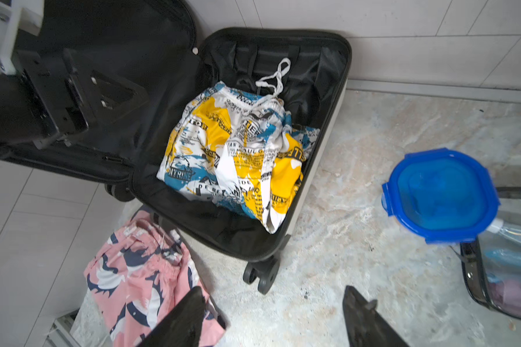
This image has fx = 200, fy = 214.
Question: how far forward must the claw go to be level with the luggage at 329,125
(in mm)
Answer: 247 mm.

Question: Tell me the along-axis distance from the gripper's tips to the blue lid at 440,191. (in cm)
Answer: 11.1 cm.

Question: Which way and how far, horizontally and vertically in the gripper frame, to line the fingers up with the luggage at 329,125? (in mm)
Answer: Right: 98 mm; up: 30 mm.

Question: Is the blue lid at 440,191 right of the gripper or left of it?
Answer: Right.

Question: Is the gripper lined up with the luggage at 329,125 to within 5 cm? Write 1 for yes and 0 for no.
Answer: 0

